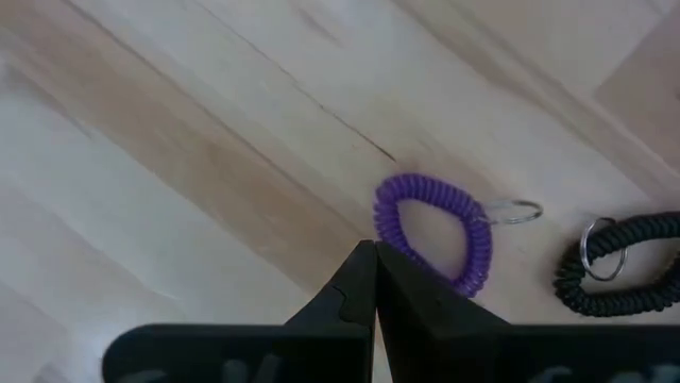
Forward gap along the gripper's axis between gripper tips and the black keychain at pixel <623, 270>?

2.4 centimetres

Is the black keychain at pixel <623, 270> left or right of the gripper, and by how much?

10.5 centimetres to the right

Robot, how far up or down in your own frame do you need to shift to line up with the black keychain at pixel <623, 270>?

2.3 centimetres down

